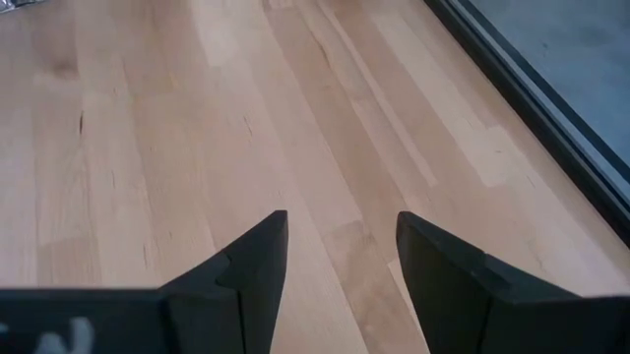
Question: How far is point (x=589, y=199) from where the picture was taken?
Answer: Depth: 0.344 metres.

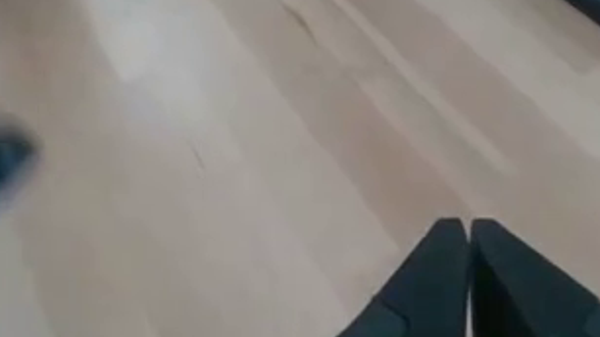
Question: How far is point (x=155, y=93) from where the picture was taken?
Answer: Depth: 0.486 metres.

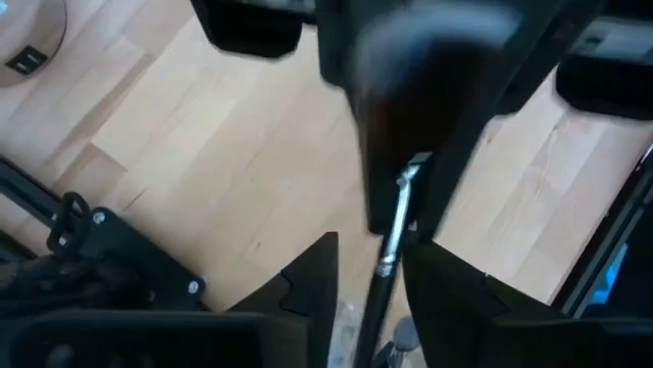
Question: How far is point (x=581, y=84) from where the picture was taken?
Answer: Depth: 0.134 metres.

